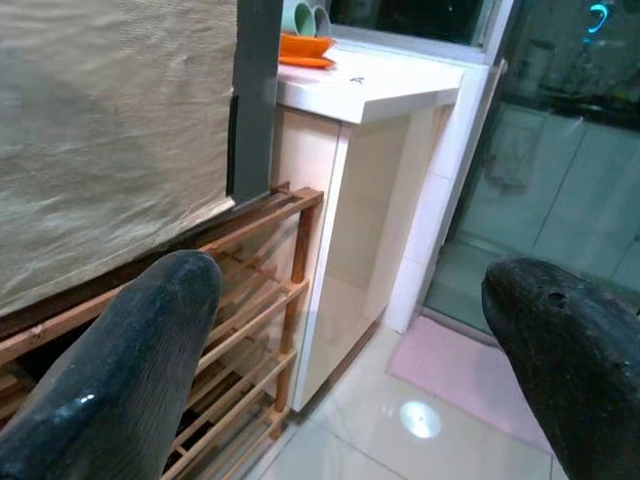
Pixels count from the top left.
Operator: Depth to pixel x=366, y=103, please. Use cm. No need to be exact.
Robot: 61 cm
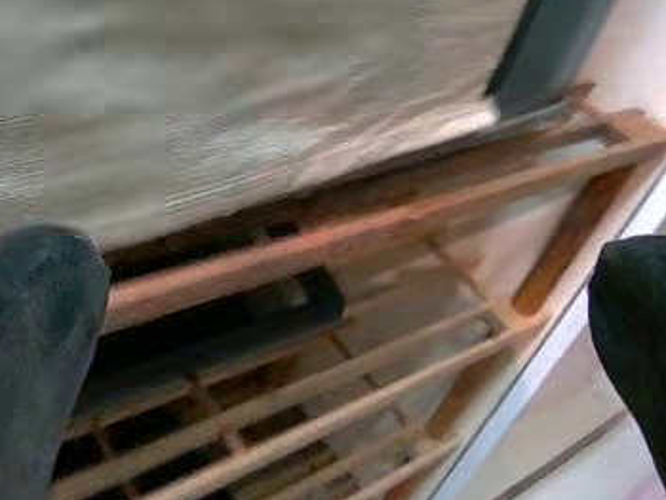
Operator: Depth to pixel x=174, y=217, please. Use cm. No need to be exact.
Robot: 27 cm
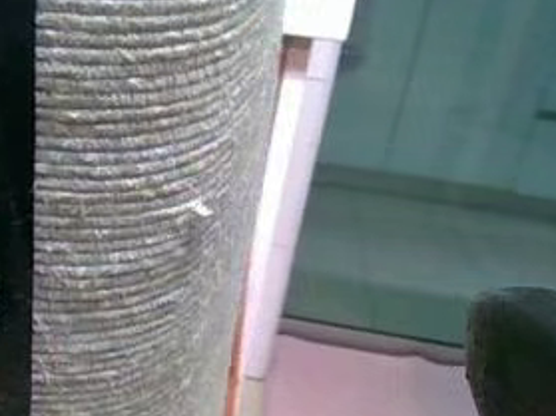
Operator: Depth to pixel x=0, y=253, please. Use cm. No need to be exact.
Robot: 9 cm
